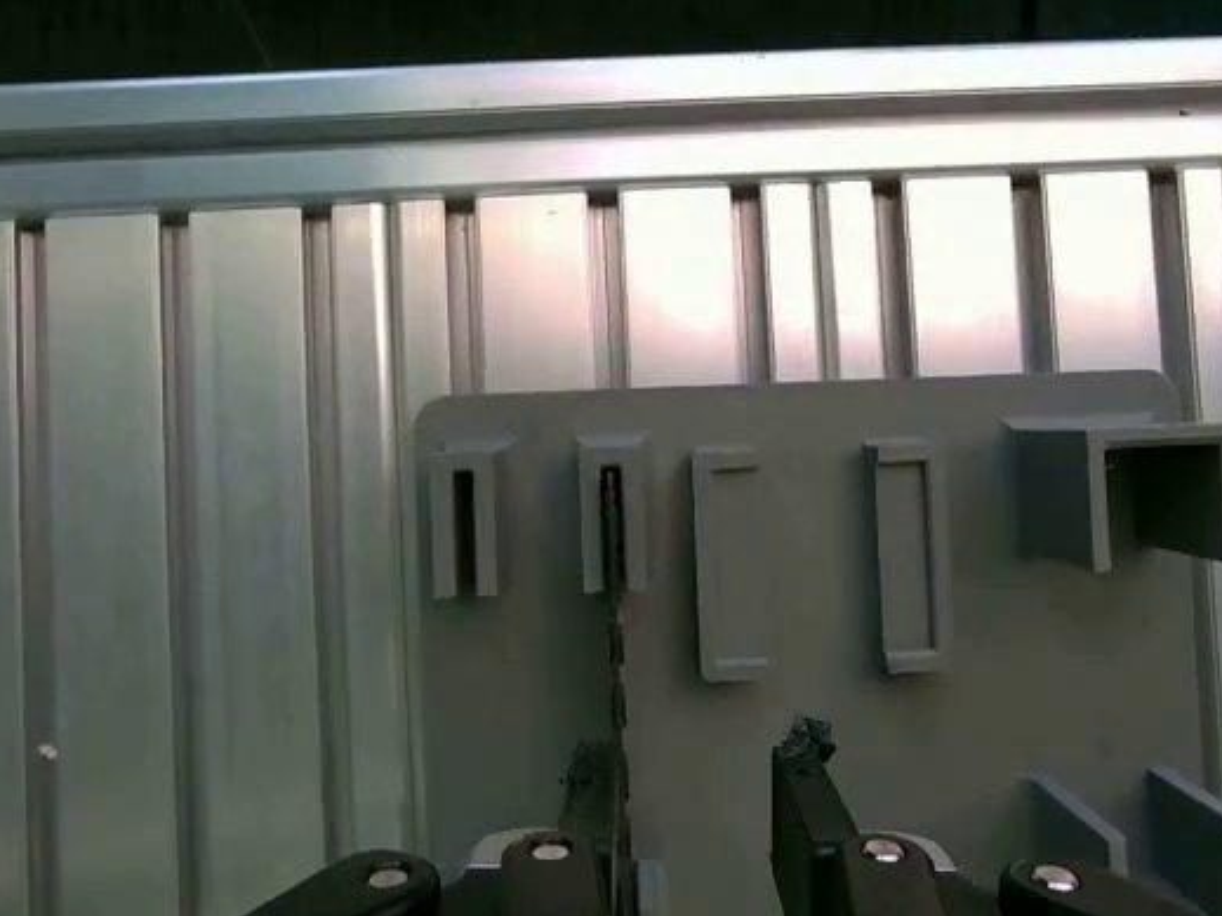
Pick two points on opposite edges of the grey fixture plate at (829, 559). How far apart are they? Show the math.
Physical size ≈ 20.8 cm
Edge pixels: (426, 671), (1195, 642)
Apparent size = sqrt((1195 - 426)^2 + (671 - 642)^2) = 770 px
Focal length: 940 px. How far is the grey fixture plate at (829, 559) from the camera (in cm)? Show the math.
Distance from the camera = focal length * physical size / apparent size = 940 * 20.8 / 770 = 25.4 cm
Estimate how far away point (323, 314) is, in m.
0.26
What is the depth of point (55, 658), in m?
0.25
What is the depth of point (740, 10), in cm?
107.2
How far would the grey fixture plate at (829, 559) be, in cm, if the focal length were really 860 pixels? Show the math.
Distance from the camera = focal length * physical size / apparent size = 860 * 20.8 / 770 = 23.2 cm
